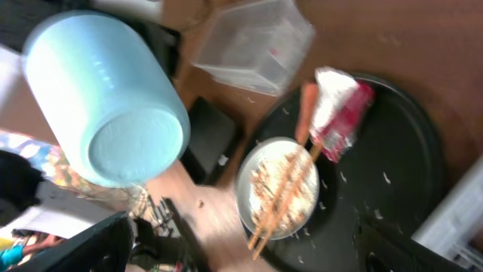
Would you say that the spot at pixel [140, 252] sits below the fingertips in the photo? Yes.
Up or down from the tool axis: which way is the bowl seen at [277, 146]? Down.
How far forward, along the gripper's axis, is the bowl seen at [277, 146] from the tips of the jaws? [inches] Approx. 14.9 in.
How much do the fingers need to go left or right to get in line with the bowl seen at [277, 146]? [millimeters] Right: 75 mm.
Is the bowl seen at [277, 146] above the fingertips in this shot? Yes.
